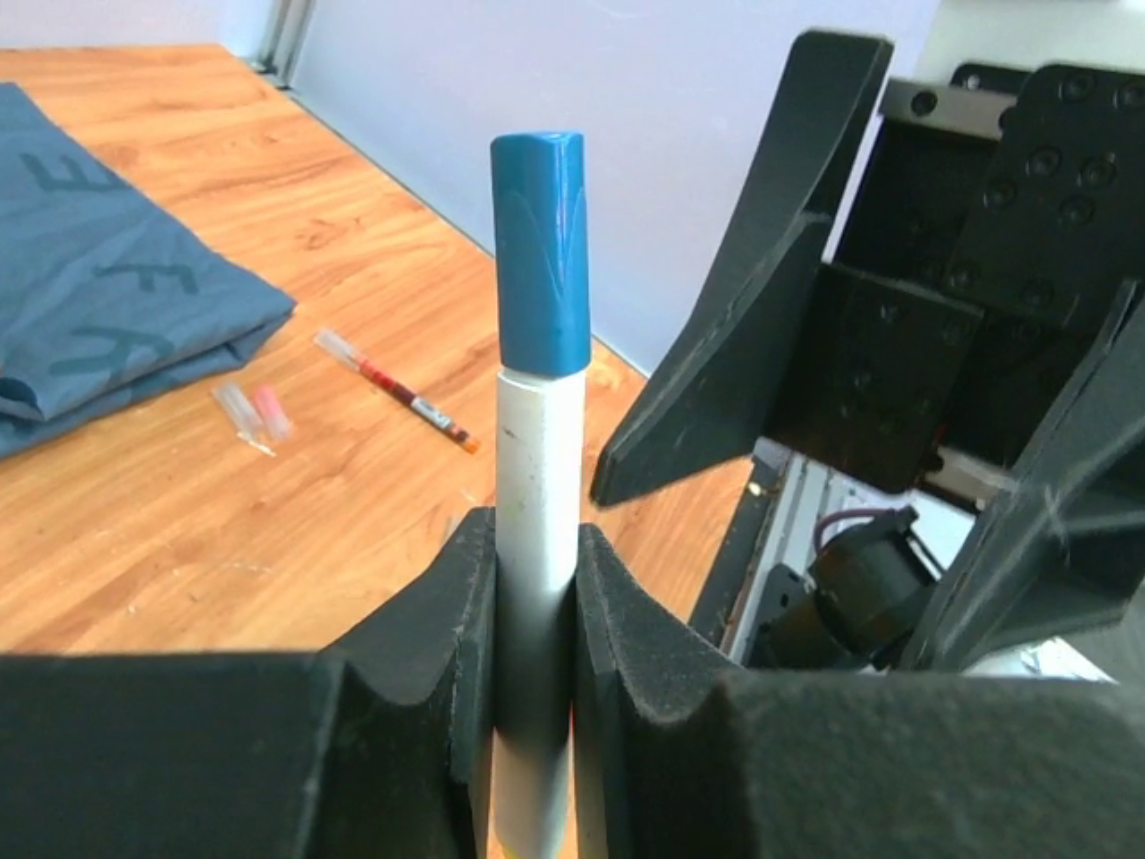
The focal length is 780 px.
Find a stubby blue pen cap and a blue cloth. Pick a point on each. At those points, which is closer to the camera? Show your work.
Stubby blue pen cap: at (535, 160), depth ≈ 9.2 cm
Blue cloth: at (8, 285), depth ≈ 42.6 cm
Compare the depths: 9.2 < 42.6
Answer: stubby blue pen cap
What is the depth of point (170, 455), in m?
0.438
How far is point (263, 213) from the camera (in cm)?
63.9
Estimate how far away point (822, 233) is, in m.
0.174
